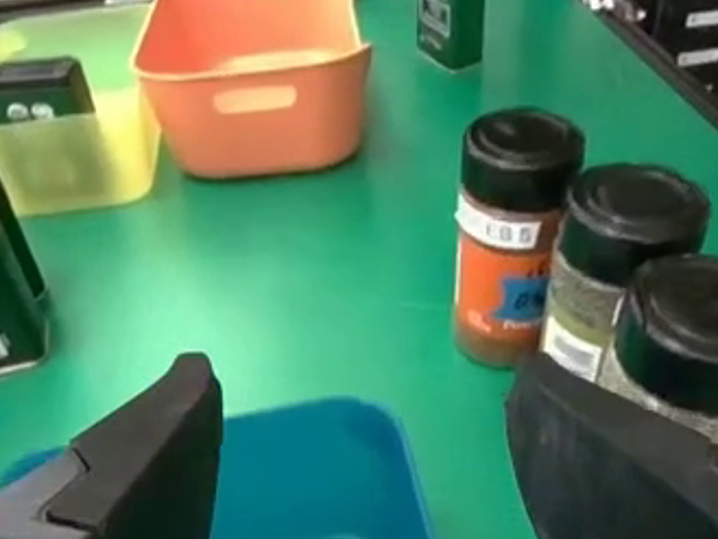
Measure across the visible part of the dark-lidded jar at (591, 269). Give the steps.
Real span ≈ 7.0 cm
Opposite edges: (544, 329), (671, 171)
Apparent span = √((671 − 544)² + (329 − 171)²) = 203 px
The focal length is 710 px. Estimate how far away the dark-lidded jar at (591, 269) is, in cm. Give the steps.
Depth = focal length × real span ÷ apparent span = 710 × 7.0 ÷ 203 = 24.5 cm
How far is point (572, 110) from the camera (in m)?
0.496
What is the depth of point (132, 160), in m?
0.441
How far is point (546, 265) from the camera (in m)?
0.277
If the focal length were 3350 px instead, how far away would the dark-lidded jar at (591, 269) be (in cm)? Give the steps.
Depth = focal length × real span ÷ apparent span = 3350 × 7.0 ÷ 203 = 115.5 cm
